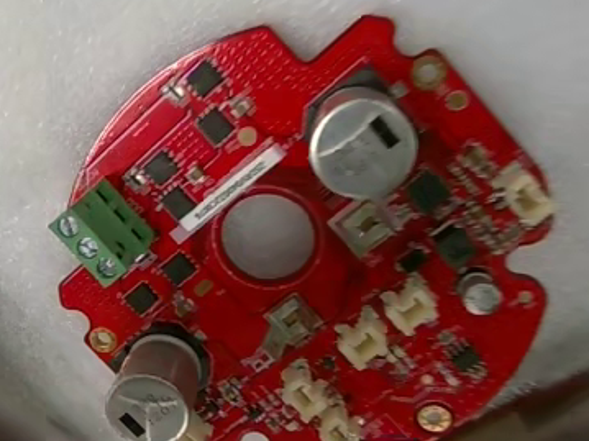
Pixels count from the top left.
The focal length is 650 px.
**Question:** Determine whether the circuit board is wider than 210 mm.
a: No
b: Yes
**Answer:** a

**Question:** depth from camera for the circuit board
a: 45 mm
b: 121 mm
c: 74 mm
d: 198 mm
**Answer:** b

